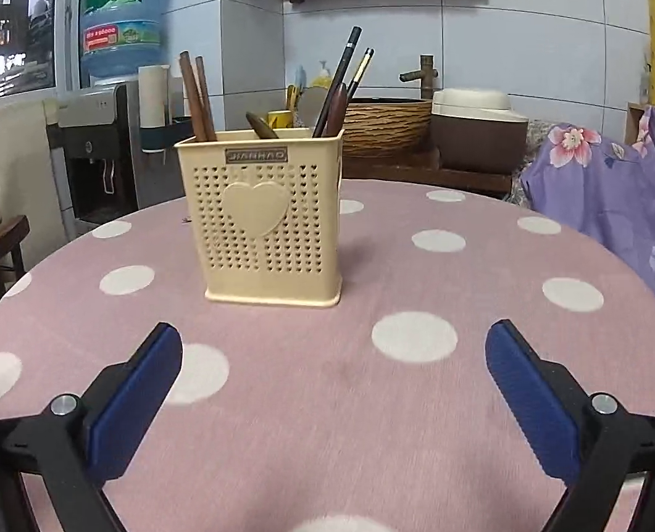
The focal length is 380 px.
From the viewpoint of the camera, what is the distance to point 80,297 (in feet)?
1.19

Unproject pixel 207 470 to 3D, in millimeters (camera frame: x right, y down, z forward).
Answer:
(-71, 124, 196)

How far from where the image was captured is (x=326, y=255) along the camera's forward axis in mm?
333

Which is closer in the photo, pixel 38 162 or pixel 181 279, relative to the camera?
pixel 181 279

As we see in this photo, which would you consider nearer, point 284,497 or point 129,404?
point 129,404

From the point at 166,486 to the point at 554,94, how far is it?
1387 millimetres

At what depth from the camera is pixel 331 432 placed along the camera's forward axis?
22.5cm

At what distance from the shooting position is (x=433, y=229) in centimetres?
51.3

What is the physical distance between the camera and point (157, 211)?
2.038ft

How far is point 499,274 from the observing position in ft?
1.29

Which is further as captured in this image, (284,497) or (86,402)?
(284,497)

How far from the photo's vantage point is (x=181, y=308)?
355mm

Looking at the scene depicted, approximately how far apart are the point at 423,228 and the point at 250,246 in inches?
10.86

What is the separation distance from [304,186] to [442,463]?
22.7 cm

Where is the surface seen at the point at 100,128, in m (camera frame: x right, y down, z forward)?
(-0.625, -0.356, 0.855)

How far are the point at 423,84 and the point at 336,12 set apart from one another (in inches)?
16.98

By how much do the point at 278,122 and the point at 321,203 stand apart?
3.338 ft

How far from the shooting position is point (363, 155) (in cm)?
94.5

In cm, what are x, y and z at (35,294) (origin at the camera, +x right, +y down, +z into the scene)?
(-35.4, 4.8, 36.2)

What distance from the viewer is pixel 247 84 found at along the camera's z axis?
1.10 meters

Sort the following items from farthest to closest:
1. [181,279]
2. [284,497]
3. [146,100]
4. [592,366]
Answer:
[146,100], [181,279], [592,366], [284,497]

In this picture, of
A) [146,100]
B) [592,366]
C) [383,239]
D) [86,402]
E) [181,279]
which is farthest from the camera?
[146,100]

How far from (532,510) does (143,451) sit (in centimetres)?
23.2
